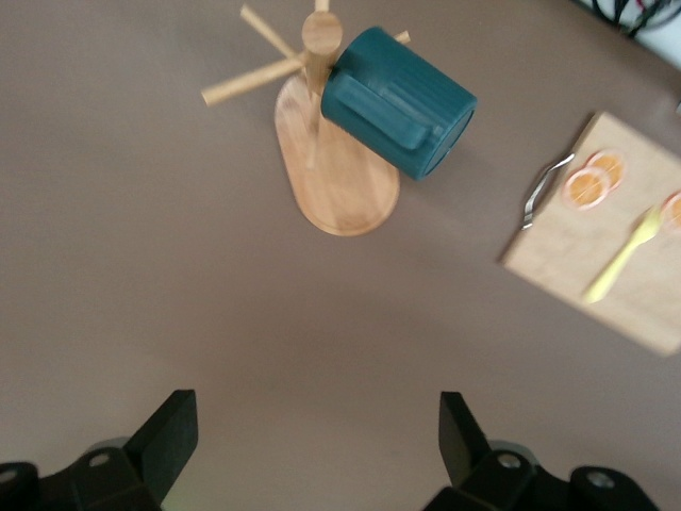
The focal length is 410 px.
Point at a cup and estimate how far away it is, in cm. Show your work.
Position in the image: (399, 101)
Edges: (366, 145), (425, 61)
Apparent span = sqrt((425 - 366)^2 + (145 - 61)^2) = 103 px
Actual span: about 6.8 cm
Depth = focal length * actual span / apparent span = 410 * 6.8 / 103 = 27.1 cm
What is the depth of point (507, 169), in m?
0.566
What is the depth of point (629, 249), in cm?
58.9
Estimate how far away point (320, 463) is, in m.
0.664
